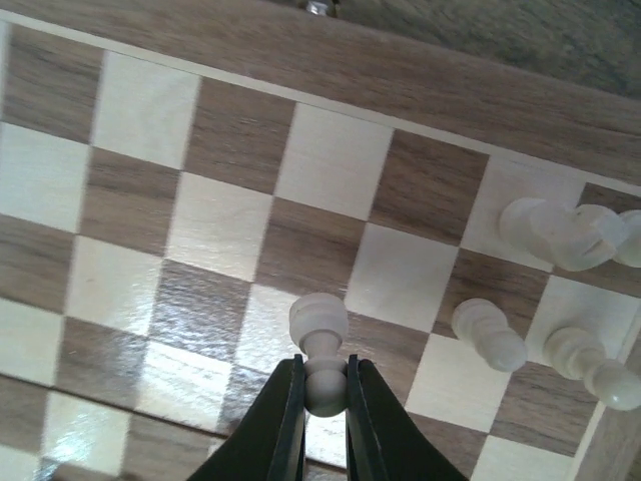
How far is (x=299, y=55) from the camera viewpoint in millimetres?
117

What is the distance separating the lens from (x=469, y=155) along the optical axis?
12.0 cm

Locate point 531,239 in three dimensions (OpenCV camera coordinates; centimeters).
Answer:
(5.6, 0.0, 10.2)

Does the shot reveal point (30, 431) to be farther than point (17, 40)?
Yes

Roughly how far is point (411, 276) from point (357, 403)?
0.06 meters

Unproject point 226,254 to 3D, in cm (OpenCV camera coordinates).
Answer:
(-3.0, 0.4, 12.9)

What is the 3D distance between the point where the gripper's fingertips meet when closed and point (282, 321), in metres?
0.04

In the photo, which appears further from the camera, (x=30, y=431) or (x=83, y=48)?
(x=30, y=431)

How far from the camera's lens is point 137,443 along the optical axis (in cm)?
14.3

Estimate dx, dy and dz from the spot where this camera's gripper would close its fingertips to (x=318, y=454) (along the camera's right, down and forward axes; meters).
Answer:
(-0.001, 0.042, 0.044)

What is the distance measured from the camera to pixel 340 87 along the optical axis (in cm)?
11.8

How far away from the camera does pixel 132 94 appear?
0.12 meters

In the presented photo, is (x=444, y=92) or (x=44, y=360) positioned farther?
(x=44, y=360)

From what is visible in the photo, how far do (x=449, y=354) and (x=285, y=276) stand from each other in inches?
2.39

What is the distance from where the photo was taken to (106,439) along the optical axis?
0.469ft

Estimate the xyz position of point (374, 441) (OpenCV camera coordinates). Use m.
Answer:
(0.008, 0.029, 0.057)

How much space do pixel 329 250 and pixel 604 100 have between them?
3.69 inches

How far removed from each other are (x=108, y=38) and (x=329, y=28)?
2.67 inches

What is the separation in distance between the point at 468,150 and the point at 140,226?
108mm

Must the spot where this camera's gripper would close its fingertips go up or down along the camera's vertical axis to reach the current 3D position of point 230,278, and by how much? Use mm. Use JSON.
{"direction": "up", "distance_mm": 22}

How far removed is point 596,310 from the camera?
12.6cm

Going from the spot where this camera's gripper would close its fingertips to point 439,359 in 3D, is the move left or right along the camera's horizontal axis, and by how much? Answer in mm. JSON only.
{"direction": "right", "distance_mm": 39}

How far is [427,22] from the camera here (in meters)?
0.14

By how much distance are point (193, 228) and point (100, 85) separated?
0.05m

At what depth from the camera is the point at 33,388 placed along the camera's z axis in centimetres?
14.1
